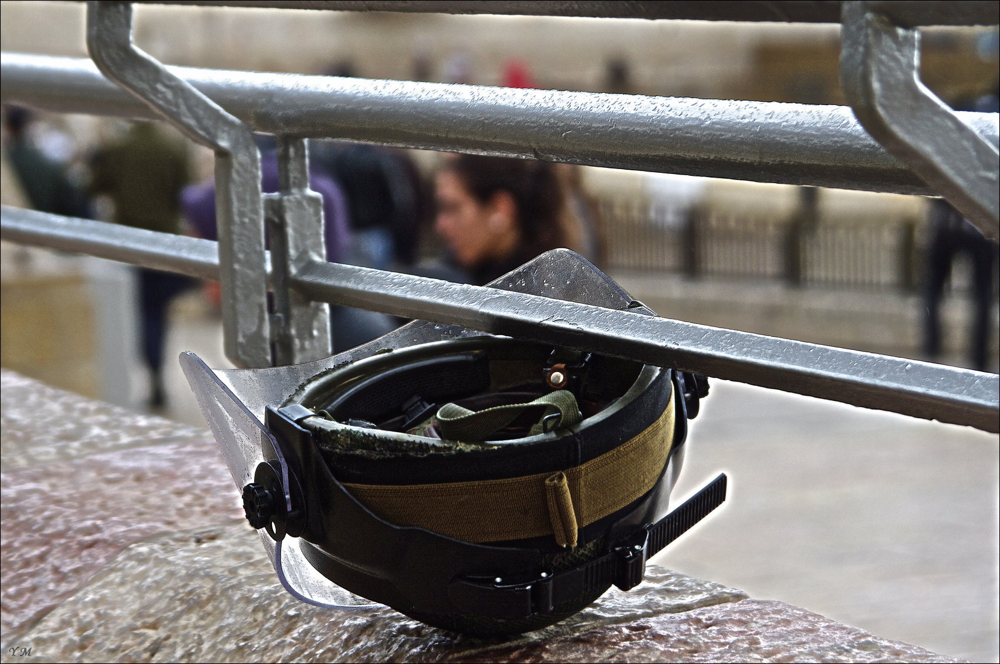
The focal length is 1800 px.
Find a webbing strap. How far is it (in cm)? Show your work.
Location: (530, 494)
Opposite edges: (380, 517), (662, 470)
Size in pixels = √((662 − 380)² + (517 − 470)²) = 286 px
Real size ≈ 19.4 cm
Distance = focal length × real size ÷ size in pixels = 1800 × 19.4 ÷ 286 = 122.1 cm
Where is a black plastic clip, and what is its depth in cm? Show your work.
Location: (632, 561)
Opposite edges: (623, 589), (643, 528)
Size in pixels = √((643 − 623)² + (589 − 528)²) = 64 px
Real size ≈ 4.4 cm
Distance = focal length × real size ÷ size in pixels = 1800 × 4.4 ÷ 64 = 123.8 cm
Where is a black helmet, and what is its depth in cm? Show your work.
Location: (462, 467)
Opposite edges: (230, 467), (722, 479)
Size in pixels = √((722 − 230)² + (479 − 467)²) = 492 px
Real size ≈ 34.0 cm
Distance = focal length × real size ÷ size in pixels = 1800 × 34.0 ÷ 492 = 124.4 cm
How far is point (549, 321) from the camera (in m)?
1.263
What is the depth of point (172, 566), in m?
1.444
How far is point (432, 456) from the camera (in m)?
1.215
